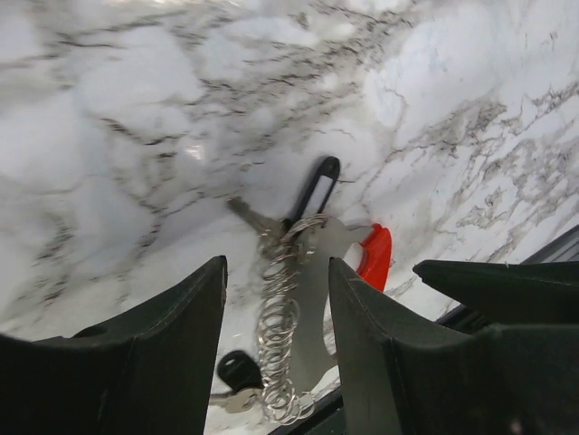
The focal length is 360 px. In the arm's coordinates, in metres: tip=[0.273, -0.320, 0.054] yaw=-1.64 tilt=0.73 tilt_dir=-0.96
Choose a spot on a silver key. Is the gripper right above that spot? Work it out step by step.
Silver key: pixel (240, 402)
Going straight down, the gripper lands at: (233, 230)
Offset right in the picture: about -0.004 m
Offset up in the picture: about -0.129 m
Picture right, in the arm's axes = (cos(yaw), sin(yaw)) = (cos(-1.64), sin(-1.64)) = (-0.069, -0.998)
Picture up, in the arm's axes = (-sin(yaw), cos(yaw)) = (0.998, -0.069)
Move = offset right * picture right + offset up * picture up = -0.004 * (-0.069, -0.998) + (-0.129) * (0.998, -0.069) = (-0.128, 0.013) m
New position = tip + move = (0.273, -0.320) + (-0.128, 0.013) = (0.145, -0.307) m
Length of the move = sqrt((-0.128)^2 + 0.013^2) = 0.129 m
Lined up (within 0.02 m)? 0.129 >= 0.02, so no
